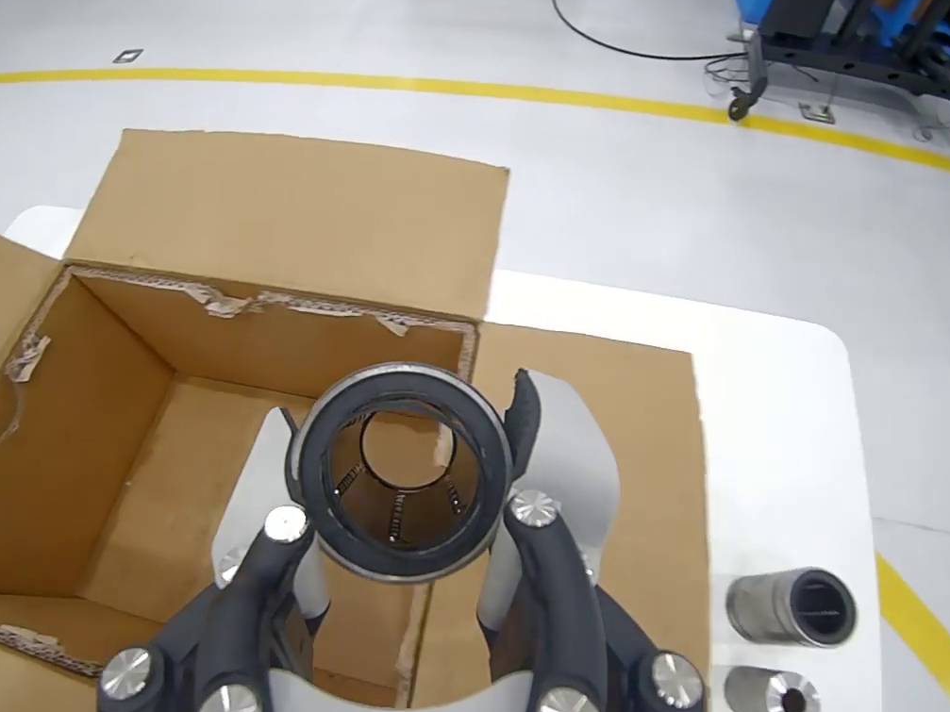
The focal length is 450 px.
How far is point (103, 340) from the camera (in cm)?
35.6
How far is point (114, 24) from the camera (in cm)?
215.2
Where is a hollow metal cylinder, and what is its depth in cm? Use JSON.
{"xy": [806, 606], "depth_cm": 28.2}
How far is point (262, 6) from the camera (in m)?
2.130
